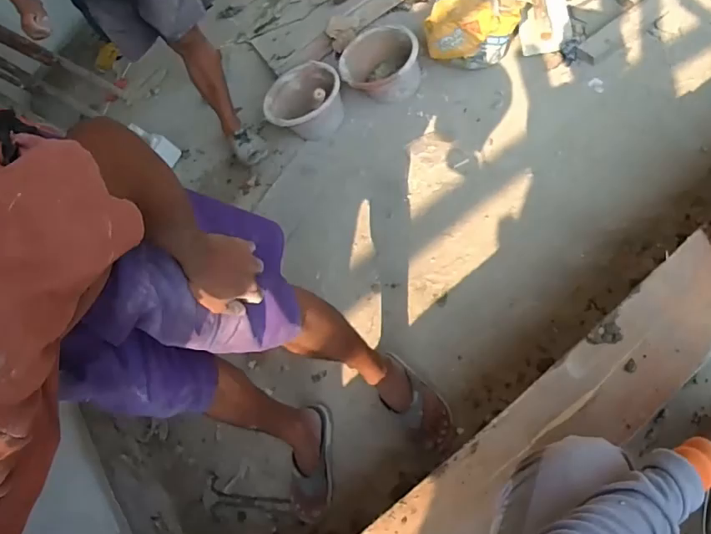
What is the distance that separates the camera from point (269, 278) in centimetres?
81.9

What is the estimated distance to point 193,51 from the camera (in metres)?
1.405

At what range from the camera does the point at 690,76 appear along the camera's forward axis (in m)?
1.199

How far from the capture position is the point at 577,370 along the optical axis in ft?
2.048

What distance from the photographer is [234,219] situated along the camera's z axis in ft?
2.611

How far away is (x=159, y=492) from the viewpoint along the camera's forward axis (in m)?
1.278

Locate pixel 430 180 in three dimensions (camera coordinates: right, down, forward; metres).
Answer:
(0.194, -0.233, 1.365)

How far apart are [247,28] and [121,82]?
2.776 feet

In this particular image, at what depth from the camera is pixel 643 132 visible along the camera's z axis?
1189 millimetres

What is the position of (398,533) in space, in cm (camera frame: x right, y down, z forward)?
(4.7, 36.0, 63.1)

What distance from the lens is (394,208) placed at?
4.507 ft

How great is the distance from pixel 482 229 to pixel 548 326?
1.011 ft

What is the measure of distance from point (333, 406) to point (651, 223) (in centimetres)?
88.5

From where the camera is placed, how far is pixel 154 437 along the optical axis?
4.527 ft

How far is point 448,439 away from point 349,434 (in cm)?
23.3

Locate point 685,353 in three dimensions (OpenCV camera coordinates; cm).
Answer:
(43.9, 10.5, 57.9)

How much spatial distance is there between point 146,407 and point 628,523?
708 mm

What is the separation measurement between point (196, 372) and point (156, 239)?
31.8 cm
